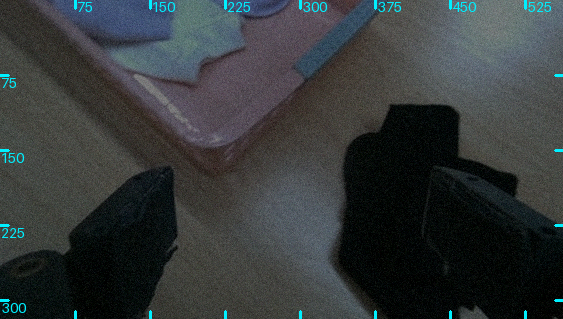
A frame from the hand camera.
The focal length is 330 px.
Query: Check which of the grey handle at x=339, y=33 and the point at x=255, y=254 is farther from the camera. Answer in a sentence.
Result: The point at x=255, y=254 is further.
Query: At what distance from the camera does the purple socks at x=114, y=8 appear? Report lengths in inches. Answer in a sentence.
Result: It's about 9.8 in away.
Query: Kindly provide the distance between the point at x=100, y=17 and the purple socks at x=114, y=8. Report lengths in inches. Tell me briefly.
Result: Straight line: 0.7 in.
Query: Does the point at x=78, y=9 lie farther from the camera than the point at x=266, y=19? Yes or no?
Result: no
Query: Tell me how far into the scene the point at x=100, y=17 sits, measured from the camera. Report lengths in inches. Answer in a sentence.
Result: I'd estimate 9.3 in.
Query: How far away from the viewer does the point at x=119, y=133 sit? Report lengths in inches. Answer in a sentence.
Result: Its depth is about 9.3 in.
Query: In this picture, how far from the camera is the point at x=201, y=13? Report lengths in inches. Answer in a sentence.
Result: The depth is 10.8 in.
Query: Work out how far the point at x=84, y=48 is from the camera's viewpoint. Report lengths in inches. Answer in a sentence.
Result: The camera is 6.5 in from the point at x=84, y=48.
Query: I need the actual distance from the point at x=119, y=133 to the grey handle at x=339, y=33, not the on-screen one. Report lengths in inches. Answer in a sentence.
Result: It comes to 6.6 in.
